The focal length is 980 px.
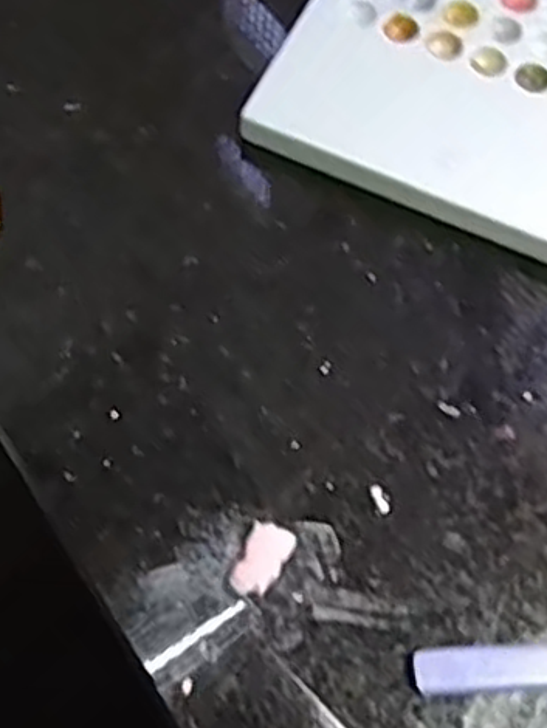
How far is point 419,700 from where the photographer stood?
0.231 meters

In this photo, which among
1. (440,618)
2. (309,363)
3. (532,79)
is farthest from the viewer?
(532,79)

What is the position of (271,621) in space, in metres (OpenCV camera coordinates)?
(-0.001, 0.060, 0.236)

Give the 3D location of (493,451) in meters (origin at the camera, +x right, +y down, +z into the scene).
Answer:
(0.055, 0.022, 0.255)

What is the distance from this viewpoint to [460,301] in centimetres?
27.0

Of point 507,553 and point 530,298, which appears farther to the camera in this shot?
point 530,298

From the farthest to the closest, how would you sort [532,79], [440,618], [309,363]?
[532,79] → [309,363] → [440,618]

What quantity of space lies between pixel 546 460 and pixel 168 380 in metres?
0.098

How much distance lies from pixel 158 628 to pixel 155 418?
52 mm

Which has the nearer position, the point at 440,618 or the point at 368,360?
the point at 440,618

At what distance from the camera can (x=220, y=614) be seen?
0.775 feet

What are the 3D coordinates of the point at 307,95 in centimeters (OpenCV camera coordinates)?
(1.0, -7.8, 28.2)

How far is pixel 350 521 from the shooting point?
246 mm

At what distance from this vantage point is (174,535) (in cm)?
24.2

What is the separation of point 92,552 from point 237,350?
65mm

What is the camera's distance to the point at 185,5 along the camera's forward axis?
29.8 centimetres

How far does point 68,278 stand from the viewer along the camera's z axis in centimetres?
26.7

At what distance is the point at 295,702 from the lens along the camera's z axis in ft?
0.754

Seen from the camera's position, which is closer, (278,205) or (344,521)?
(344,521)

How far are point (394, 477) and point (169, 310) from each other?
74mm

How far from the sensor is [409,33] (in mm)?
292

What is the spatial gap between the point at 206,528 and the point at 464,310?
3.57 inches

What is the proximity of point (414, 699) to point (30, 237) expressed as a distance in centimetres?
15.4
